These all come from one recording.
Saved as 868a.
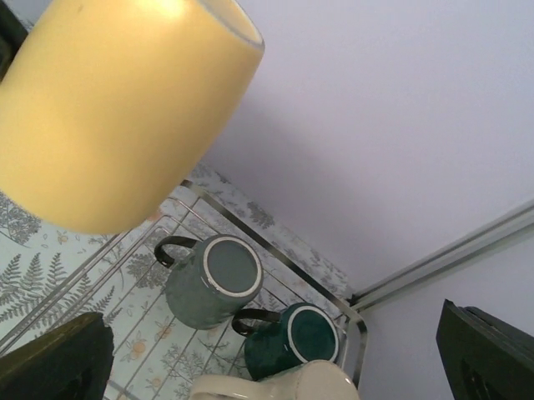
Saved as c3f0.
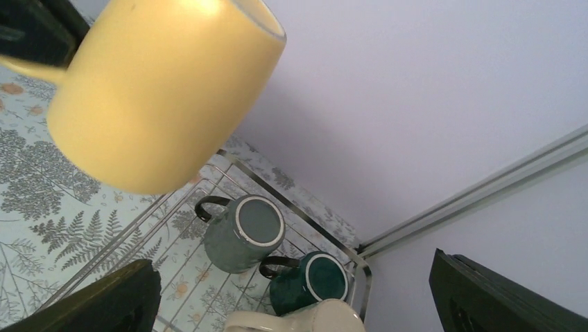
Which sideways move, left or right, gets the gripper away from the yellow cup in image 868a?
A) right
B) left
A)
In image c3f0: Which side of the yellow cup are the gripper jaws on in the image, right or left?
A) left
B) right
B)
